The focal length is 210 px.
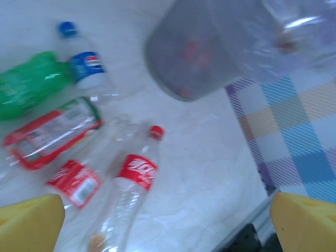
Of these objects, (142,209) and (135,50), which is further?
(135,50)

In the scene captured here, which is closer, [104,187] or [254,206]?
[104,187]

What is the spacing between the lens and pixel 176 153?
468mm

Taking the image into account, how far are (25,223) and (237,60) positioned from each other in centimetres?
33.0

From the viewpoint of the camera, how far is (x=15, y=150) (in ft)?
0.808

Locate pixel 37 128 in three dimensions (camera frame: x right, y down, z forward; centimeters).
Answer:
(-16.5, 0.3, 26.3)

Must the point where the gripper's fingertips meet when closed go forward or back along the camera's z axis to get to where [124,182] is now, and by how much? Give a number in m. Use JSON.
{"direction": "forward", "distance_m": 0.229}

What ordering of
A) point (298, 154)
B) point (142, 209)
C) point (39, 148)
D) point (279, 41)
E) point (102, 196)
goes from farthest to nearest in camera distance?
point (298, 154), point (142, 209), point (102, 196), point (279, 41), point (39, 148)

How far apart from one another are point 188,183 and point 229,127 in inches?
9.66

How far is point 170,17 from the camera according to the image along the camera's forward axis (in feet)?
1.395

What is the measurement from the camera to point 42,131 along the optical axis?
0.866ft

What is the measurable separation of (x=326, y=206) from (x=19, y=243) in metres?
0.107

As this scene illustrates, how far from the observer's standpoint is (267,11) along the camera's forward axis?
271 millimetres

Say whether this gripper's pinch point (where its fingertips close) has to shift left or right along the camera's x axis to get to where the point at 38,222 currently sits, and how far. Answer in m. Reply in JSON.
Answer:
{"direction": "left", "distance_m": 0.048}

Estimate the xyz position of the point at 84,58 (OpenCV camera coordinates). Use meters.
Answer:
(-0.134, -0.114, 0.340)

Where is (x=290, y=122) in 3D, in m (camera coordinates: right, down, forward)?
(0.382, -0.013, 0.624)

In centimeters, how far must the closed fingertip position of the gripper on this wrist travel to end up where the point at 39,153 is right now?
23.1

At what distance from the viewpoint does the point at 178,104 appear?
0.523m

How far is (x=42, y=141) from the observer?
0.857 feet

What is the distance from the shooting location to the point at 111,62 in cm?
44.1

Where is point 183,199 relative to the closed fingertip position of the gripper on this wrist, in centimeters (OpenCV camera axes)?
(3.9, 12.0, 34.6)

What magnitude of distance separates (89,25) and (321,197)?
76.9 cm

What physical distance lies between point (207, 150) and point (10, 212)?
19.30 inches

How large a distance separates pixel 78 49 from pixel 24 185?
241 mm

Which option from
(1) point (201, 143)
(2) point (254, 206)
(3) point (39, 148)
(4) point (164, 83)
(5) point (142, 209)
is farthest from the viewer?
(2) point (254, 206)

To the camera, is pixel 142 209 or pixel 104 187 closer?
pixel 104 187

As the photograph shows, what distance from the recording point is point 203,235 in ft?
1.435
